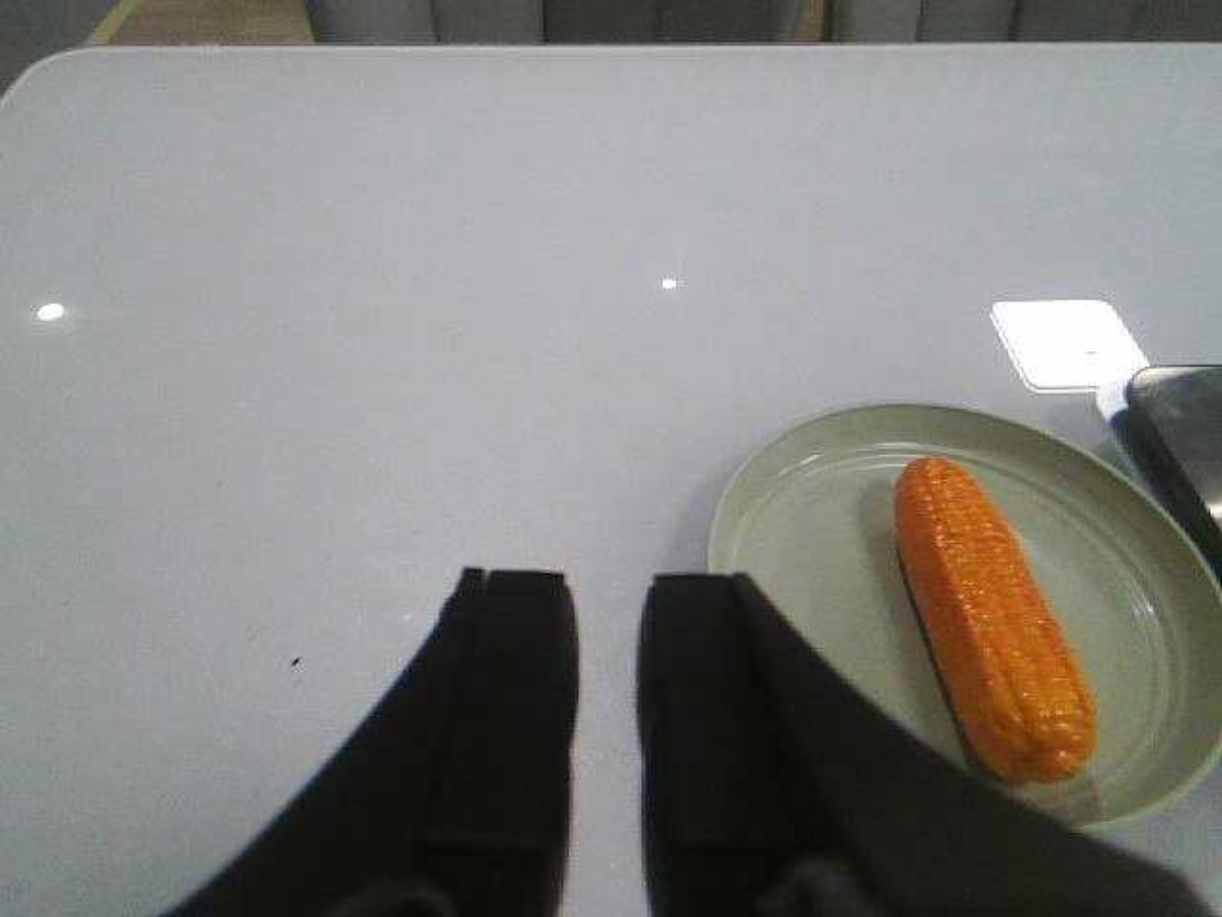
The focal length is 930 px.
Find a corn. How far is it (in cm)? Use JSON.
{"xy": [1012, 673], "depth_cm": 31.4}
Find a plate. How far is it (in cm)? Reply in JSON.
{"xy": [804, 524], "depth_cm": 40.5}
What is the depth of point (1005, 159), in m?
0.665
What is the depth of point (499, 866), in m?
0.071
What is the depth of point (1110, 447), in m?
0.454
